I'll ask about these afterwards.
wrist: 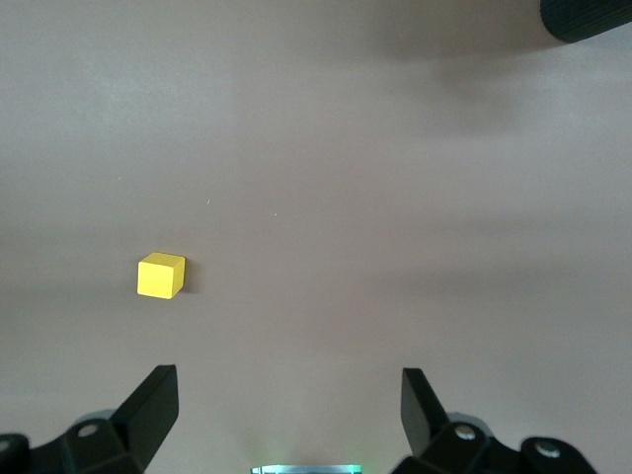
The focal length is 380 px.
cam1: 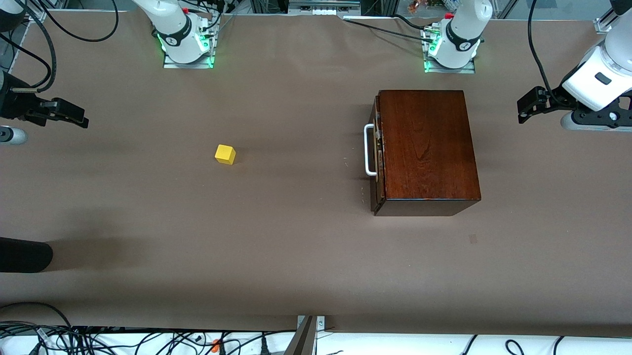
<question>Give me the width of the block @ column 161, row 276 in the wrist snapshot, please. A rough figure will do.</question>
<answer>65 millimetres</answer>
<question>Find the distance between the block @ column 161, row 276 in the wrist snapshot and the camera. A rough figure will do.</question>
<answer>530 millimetres</answer>
